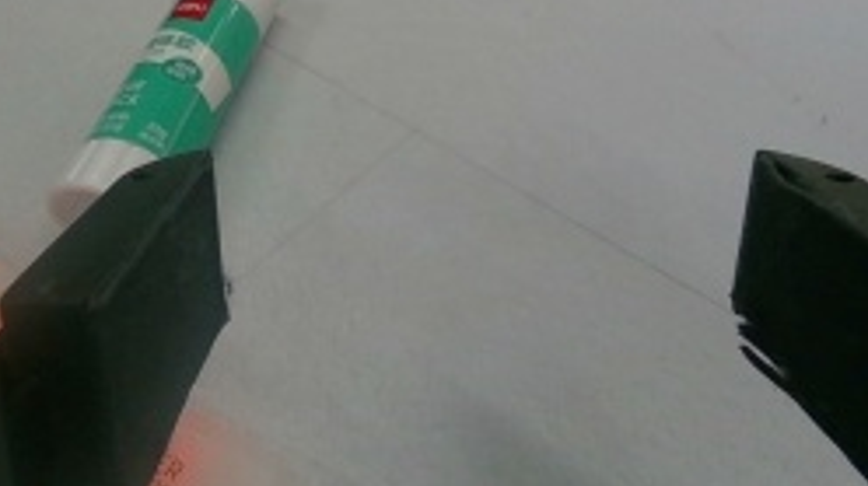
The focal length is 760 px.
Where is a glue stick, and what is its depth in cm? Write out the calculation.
Location: (162, 113)
Endpoints: (135, 68), (218, 121)
Size in the image = sqrt((218 - 135)^2 + (121 - 68)^2) = 98 px
Real size: about 2.3 cm
Depth = focal length * real size / size in the image = 760 * 2.3 / 98 = 17.8 cm
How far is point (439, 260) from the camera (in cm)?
17.3
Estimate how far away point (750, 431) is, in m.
0.14
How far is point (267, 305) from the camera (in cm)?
16.6
